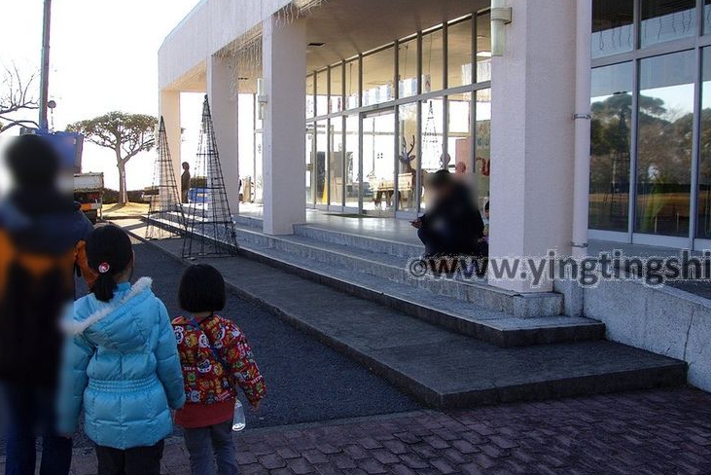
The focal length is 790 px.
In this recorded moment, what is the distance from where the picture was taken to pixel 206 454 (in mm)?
3818

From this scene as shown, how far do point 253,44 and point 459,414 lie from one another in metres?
12.8

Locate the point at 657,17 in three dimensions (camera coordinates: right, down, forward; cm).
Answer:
(393, -286, 1057)

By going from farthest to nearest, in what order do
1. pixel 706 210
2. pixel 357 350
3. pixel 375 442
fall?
1. pixel 706 210
2. pixel 357 350
3. pixel 375 442

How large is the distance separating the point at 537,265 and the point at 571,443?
2739 millimetres

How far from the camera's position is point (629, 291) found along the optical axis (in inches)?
274

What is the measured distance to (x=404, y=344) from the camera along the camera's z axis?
7185mm

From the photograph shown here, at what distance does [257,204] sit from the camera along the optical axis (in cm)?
2614

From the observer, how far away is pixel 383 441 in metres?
5.14

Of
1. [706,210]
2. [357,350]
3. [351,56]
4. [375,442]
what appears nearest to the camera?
[375,442]

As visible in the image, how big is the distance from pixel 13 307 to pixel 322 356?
6.74 meters

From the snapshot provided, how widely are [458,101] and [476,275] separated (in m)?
7.41

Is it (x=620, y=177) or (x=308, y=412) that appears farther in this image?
(x=620, y=177)

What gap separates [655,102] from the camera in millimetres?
10554

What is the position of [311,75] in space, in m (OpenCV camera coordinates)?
(-1.27, -4.65, 22.90)

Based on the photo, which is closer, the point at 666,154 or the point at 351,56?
the point at 666,154

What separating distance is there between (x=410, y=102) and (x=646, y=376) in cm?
1152

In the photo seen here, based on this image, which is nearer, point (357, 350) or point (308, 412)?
point (308, 412)

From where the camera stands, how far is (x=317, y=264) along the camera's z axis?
12089 millimetres

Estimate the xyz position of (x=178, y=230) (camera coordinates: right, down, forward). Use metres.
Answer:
(-4.41, -0.18, 19.58)

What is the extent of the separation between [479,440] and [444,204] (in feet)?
13.9

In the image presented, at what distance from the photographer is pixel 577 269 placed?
24.7ft

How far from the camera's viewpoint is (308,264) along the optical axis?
39.6 ft
